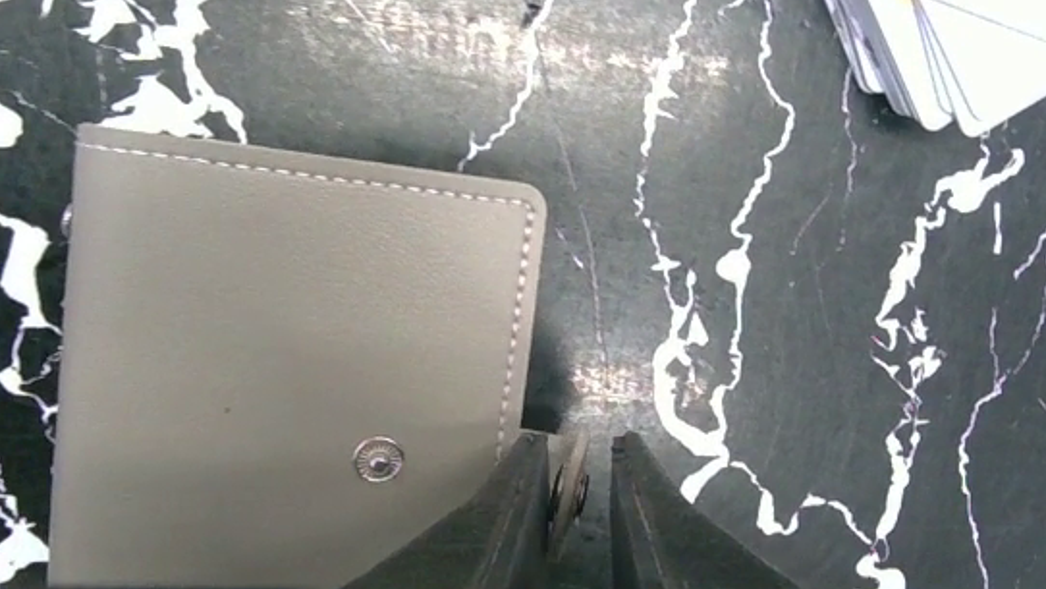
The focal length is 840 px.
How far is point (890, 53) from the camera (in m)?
0.16
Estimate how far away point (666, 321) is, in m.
0.17
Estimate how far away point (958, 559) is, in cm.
20.6
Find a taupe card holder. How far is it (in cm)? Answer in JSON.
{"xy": [300, 288], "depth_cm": 13.8}
